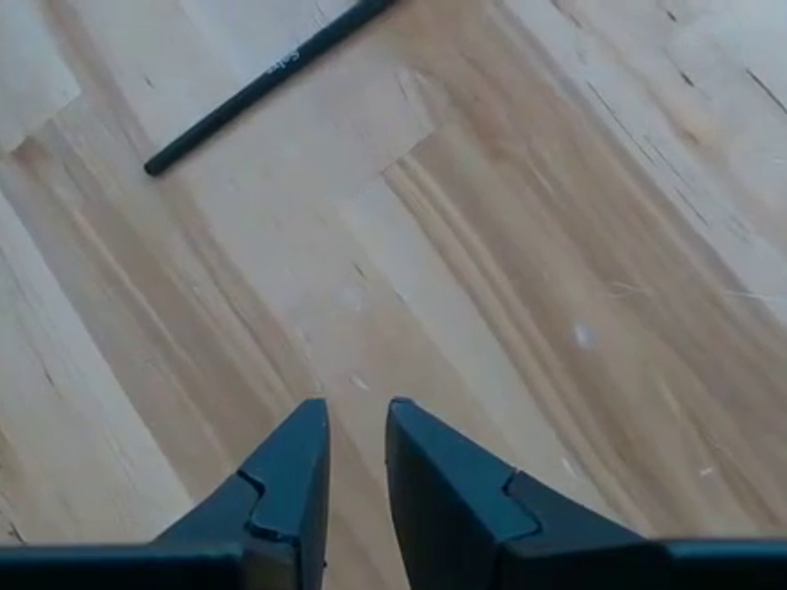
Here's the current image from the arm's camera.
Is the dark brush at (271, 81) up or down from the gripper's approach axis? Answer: Up
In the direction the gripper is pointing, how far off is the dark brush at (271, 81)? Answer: Approximately 4.1 inches
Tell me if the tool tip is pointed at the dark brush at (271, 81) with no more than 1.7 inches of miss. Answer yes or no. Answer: No
